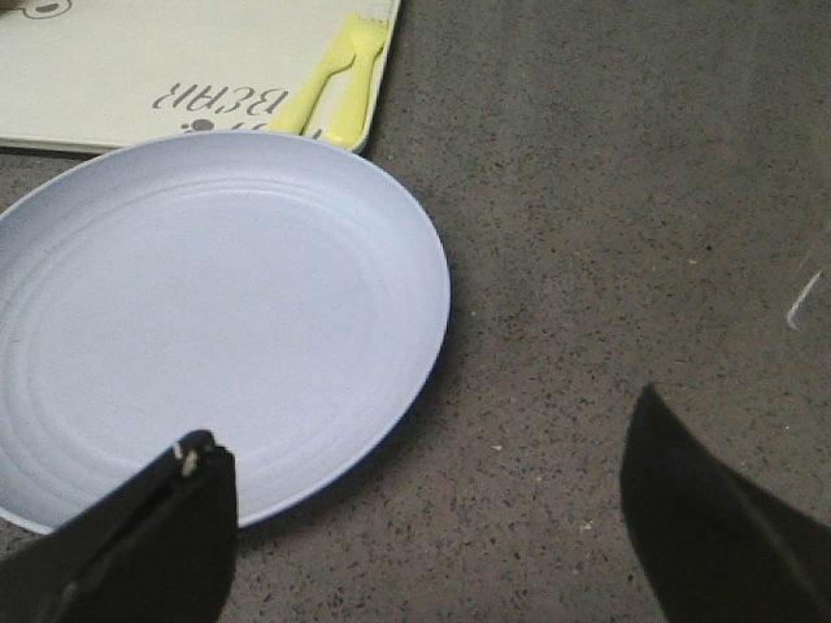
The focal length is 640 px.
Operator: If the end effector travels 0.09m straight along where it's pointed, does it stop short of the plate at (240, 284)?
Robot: Yes.
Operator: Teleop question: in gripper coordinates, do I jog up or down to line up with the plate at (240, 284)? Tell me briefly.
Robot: Go down.
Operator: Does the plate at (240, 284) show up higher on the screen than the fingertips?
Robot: Yes.
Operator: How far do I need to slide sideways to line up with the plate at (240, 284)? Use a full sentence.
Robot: Centering the tool tip on the plate at (240, 284) calls for a sideways translation of 0.09m left.
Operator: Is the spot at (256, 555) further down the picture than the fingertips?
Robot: Yes.
